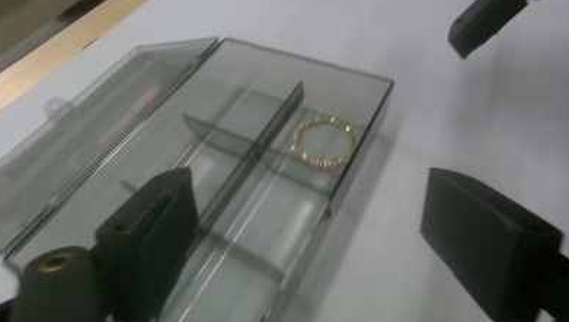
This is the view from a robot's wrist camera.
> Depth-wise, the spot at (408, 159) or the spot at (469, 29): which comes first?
the spot at (469, 29)
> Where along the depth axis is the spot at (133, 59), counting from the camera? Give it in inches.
about 11.8 in
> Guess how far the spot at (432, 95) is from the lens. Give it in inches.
about 9.2 in
